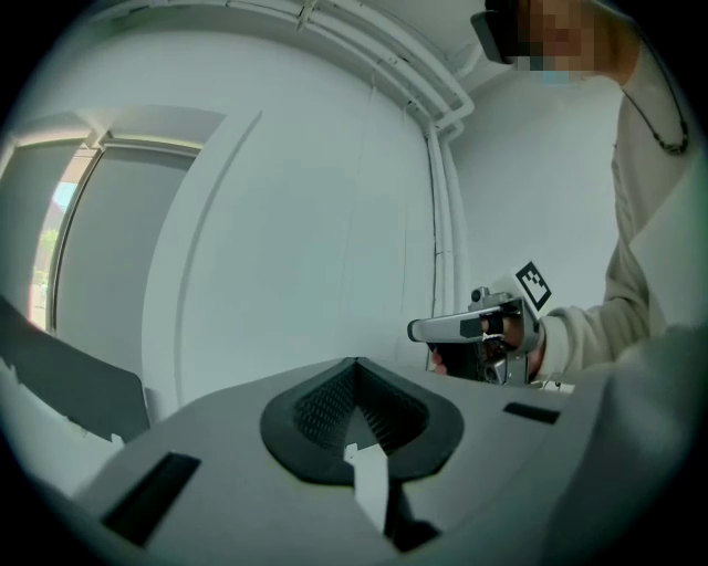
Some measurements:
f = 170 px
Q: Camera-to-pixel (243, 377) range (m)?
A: 0.356
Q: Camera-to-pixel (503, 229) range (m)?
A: 0.887
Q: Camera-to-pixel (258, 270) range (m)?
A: 0.409
